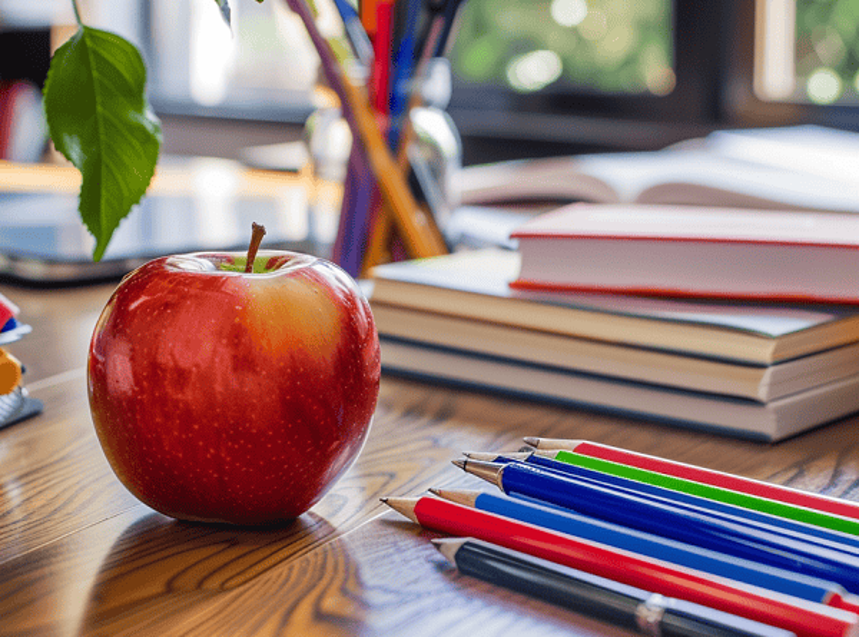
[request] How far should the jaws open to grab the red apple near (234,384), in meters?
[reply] approx. 0.080 meters
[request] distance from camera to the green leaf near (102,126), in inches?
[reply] approx. 17.2 inches
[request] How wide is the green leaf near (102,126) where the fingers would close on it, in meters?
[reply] approx. 0.030 meters
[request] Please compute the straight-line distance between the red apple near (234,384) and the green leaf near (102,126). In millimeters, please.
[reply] approx. 87 millimeters
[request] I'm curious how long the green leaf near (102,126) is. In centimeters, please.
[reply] approx. 6.4 centimeters
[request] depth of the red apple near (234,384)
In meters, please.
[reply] approx. 0.411 meters
